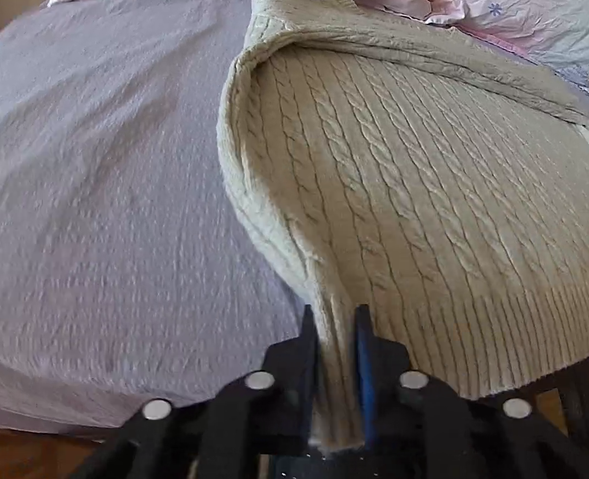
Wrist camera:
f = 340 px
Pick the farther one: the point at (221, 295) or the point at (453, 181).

the point at (453, 181)

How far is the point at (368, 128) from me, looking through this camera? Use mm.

about 206 mm

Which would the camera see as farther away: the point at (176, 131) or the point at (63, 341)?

the point at (176, 131)

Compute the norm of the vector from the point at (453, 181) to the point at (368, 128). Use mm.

about 64 mm

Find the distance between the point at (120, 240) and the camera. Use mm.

about 144 mm

